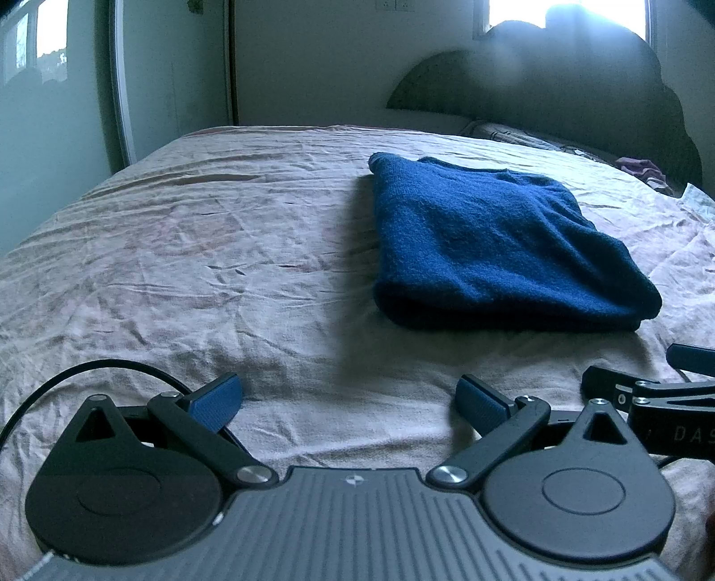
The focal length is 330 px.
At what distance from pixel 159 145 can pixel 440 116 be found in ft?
3.93

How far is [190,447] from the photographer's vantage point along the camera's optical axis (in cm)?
6.4

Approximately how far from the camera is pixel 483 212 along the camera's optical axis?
0.22 meters

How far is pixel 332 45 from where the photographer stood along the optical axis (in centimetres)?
118.4

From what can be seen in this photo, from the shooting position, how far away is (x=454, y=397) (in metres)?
0.14

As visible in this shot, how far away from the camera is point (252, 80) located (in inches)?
51.32

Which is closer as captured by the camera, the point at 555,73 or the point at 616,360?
the point at 616,360

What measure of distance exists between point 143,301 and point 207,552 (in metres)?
0.20

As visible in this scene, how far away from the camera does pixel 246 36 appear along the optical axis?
1.16m

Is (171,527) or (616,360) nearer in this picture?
(171,527)

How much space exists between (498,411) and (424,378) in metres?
0.05

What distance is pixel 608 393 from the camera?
0.417ft

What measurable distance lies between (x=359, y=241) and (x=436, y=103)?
4.603ft

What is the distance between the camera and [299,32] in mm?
1148

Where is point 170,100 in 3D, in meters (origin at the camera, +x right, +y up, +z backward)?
(-0.665, 0.718, -0.906)

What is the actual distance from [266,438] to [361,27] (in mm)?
1617

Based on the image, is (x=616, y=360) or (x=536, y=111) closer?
(x=616, y=360)

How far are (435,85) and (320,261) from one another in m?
1.44

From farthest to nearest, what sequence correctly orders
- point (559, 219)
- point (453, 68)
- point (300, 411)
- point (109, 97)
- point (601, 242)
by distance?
1. point (453, 68)
2. point (109, 97)
3. point (559, 219)
4. point (601, 242)
5. point (300, 411)

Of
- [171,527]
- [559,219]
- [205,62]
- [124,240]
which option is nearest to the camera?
[171,527]

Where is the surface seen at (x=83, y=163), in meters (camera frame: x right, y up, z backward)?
(-0.732, 0.365, -0.615)

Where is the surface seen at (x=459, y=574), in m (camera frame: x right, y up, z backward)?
(0.015, -0.040, -0.034)

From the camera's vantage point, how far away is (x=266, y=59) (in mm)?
1235
